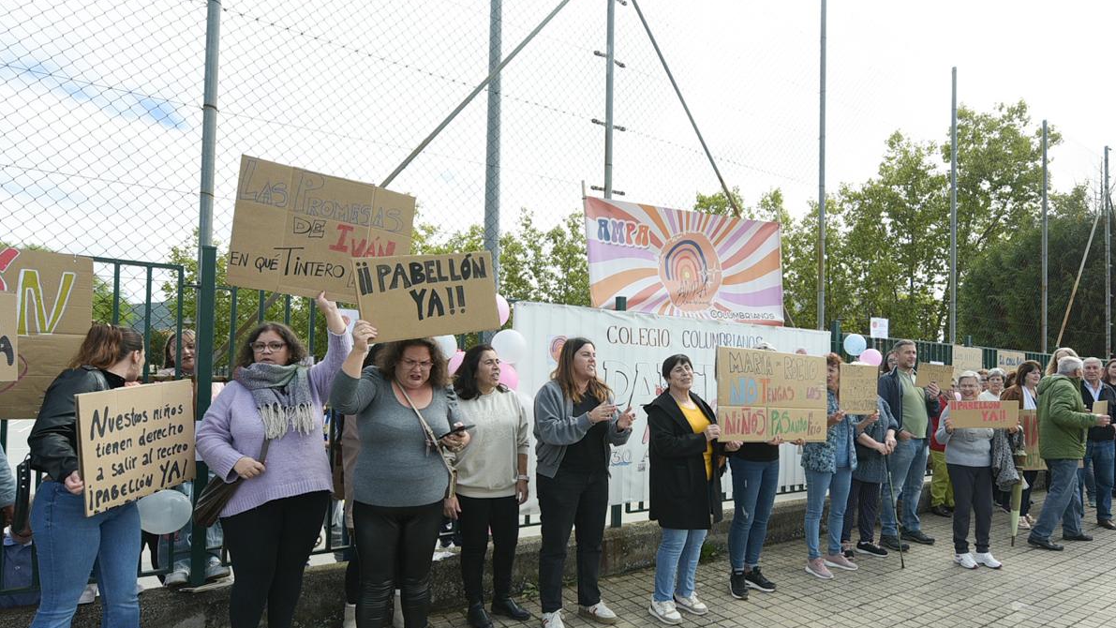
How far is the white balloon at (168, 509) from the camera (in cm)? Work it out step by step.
Opposite edges: (138, 512), (192, 512)
True size ≈ 26.5 cm
Size in pixels = 192 - 138 = 54 px
Focal length ≈ 720 px
Distance = focal length · true size / size in pixels = 720 · 26.5 / 54 = 353.3 cm
